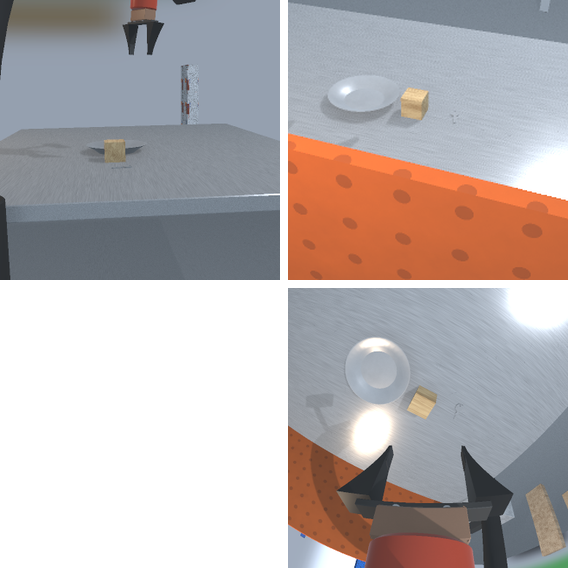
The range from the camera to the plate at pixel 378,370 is 15 in.
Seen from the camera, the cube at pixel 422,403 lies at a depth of 15 in.
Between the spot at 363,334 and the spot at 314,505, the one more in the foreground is the spot at 363,334.
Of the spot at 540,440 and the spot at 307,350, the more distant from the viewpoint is the spot at 540,440.
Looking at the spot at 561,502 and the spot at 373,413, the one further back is the spot at 561,502.
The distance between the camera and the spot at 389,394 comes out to 16 in.
